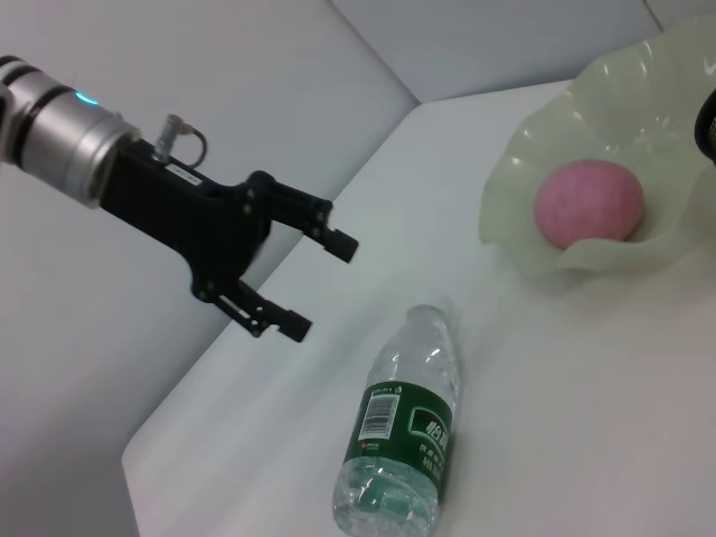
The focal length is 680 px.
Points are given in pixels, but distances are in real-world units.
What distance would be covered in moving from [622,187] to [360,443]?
221 millimetres

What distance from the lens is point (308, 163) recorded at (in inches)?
35.08

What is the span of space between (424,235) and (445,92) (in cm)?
27.7

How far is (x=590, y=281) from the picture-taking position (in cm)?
44.3

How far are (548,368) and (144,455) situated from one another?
1.727 ft

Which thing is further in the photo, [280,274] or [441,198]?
[280,274]

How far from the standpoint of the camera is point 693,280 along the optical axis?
38.4 cm

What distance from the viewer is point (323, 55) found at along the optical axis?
86.6 centimetres

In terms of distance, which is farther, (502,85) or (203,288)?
(502,85)

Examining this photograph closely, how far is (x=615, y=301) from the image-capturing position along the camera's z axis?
0.414 m

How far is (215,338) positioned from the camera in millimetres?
890

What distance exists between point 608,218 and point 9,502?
2.498ft

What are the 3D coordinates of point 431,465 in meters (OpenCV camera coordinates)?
(0.038, 0.111, 0.387)

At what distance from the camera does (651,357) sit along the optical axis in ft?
1.207

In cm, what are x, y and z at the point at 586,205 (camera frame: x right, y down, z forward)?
(13.5, -4.0, 41.4)

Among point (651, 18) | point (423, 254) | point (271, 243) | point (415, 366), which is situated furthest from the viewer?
point (271, 243)

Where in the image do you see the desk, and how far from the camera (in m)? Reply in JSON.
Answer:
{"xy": [314, 283], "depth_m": 0.756}

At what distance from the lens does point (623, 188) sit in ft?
1.364
